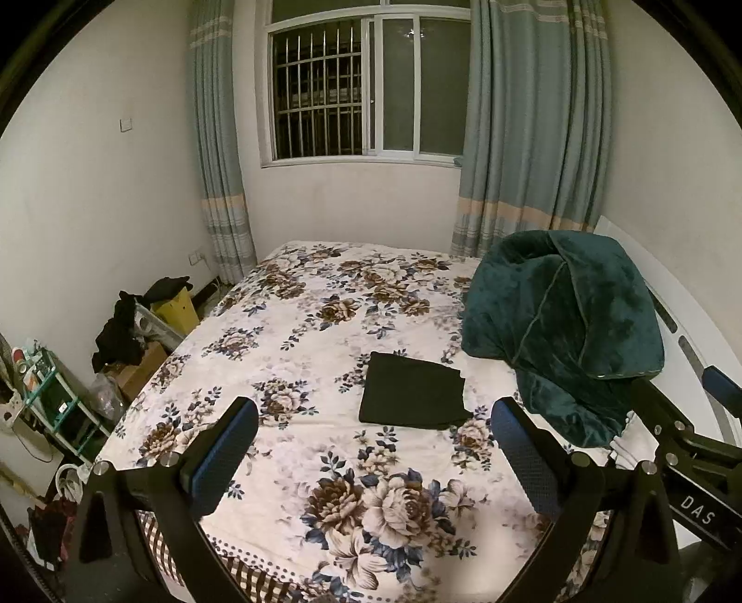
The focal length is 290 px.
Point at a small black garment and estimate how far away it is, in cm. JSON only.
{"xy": [406, 392], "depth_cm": 83.1}
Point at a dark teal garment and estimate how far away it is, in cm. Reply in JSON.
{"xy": [560, 304], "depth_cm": 83.1}
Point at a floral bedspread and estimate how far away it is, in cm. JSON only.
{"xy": [343, 507], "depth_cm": 54.9}
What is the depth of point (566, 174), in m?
1.174
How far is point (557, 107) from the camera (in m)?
0.981
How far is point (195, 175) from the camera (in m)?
1.730
